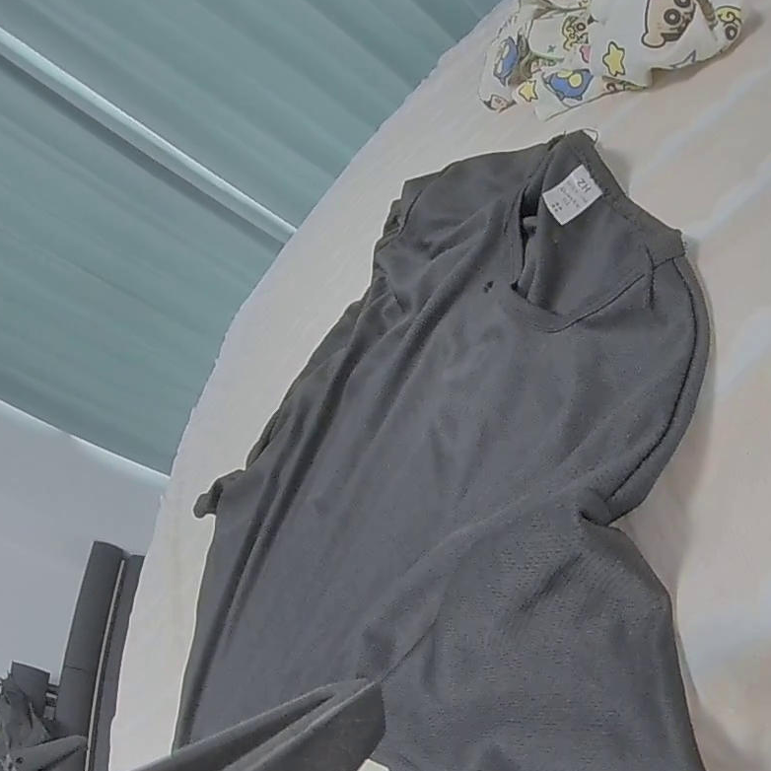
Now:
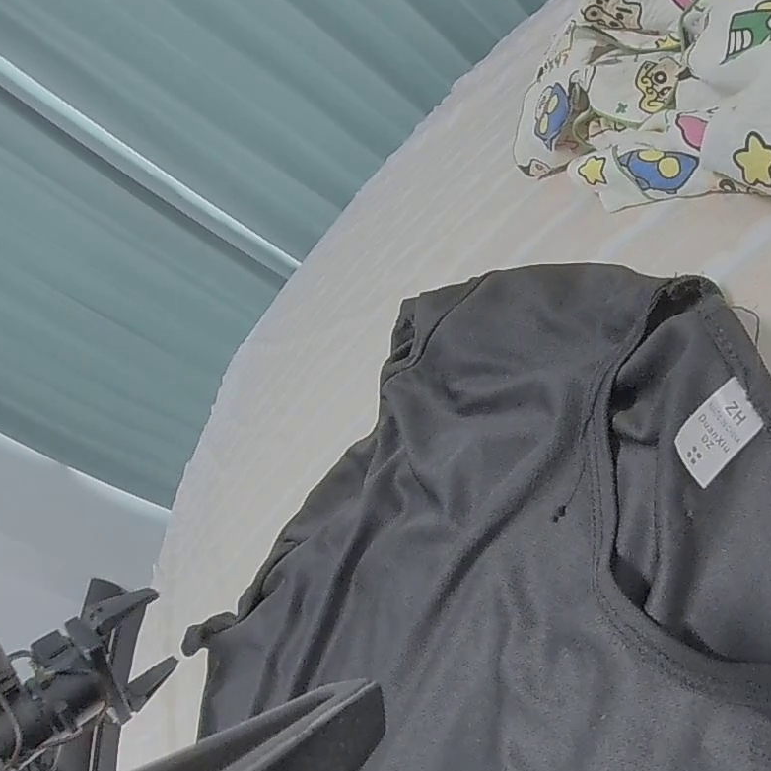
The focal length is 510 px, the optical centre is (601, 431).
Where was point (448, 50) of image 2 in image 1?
[432, 27]
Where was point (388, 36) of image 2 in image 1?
[380, 18]
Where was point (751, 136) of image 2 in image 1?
[610, 44]
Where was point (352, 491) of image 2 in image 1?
[346, 336]
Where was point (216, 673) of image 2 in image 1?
[224, 519]
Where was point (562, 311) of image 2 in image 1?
[500, 176]
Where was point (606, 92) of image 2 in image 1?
[542, 39]
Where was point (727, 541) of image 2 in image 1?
[580, 261]
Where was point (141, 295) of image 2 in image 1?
[147, 264]
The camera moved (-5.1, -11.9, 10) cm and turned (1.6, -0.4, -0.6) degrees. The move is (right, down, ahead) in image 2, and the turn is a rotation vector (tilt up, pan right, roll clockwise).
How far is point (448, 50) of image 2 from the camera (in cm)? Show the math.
Same point in image 1: (432, 27)
Lens distortion: too large to triangulate
Depth: about 118.9 cm
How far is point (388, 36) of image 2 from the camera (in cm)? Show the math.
Same point in image 1: (380, 18)
Lens distortion: too large to triangulate
Depth: about 111.4 cm
